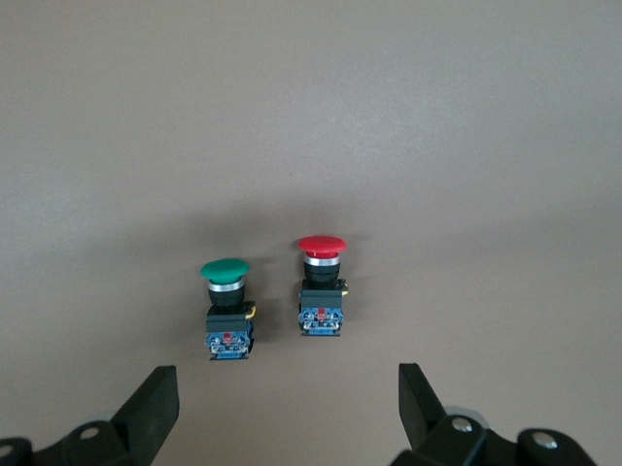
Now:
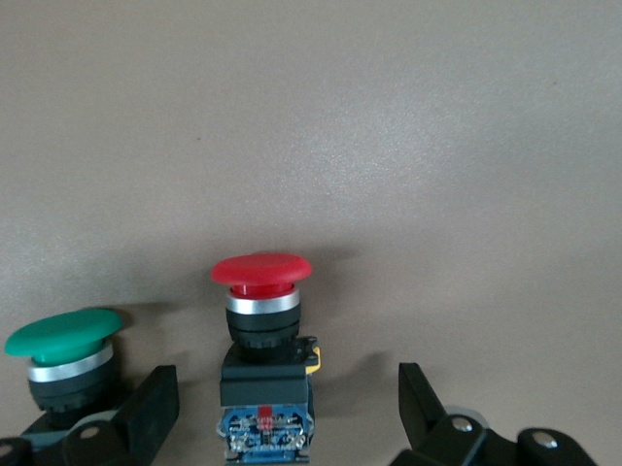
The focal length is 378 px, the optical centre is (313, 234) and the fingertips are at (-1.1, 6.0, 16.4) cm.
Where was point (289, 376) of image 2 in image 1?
[334, 295]
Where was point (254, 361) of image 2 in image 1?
[316, 288]
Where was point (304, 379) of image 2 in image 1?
[341, 297]
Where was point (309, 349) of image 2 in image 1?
[342, 284]
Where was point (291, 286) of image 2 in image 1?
[336, 254]
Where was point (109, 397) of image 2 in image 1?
[241, 303]
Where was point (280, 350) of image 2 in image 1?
[329, 283]
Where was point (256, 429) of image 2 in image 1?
[316, 319]
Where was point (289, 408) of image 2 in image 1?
[332, 310]
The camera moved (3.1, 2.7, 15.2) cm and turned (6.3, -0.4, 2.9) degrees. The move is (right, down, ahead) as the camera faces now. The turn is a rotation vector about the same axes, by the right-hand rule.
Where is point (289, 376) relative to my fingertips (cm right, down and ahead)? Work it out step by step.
Same point in image 1: (334, 295)
Lens distortion: small
With the camera's turn undone = (334, 295) rotated by (-6.3, 0.4, -2.9) degrees = (341, 337)
Parallax in x = 341 - 289 = 52 px
Pixels from centre = 341 - 313 = 28 px
Depth = (focal length * move right - pixels from centre * move ahead) / parallax = (378 * 3.1 - 28 * 15.2) / 52 = (1171.8 - 425.6) / 52 = 746.2 / 52 = 14.4 cm
Right of the camera = (x - centre x) * depth / focal length = (289 - 313) * 14.4 / 378 = -0.9 cm
Down from the camera = (y - centre y) * depth / focal length = (376 - 234) * 14.4 / 378 = 5.4 cm
Offset = (right, down, depth) - fingertips = (-0.9, 5.4, 14.4) - (-1.1, 6.0, 16.4) = (0.2, -0.6, -2.0) cm
Is that point where the fingertips would close? yes
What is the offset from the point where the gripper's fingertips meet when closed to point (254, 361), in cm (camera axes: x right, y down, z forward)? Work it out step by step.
Same point in image 1: (316, 288)
Lens distortion: small
With the camera's turn undone = (316, 288) rotated by (-6.3, 0.4, -2.9) degrees = (323, 331)
Parallax in x = 323 - 254 = 69 px
Pixels from centre = 323 - 313 = 10 px
Depth = (focal length * move right - pixels from centre * move ahead) / parallax = (378 * 3.1 - 10 * 15.2) / 69 = (1171.8 - 152) / 69 = 1019.8 / 69 = 14.8 cm
Right of the camera = (x - centre x) * depth / focal length = (254 - 313) * 14.8 / 378 = -2.3 cm
Down from the camera = (y - centre y) * depth / focal length = (361 - 234) * 14.8 / 378 = 5.0 cm
Offset = (right, down, depth) - fingertips = (-2.3, 5.0, 14.8) - (-1.1, 6.0, 16.4) = (-1.2, -1.0, -1.6) cm
Is that point where the fingertips would close? maybe
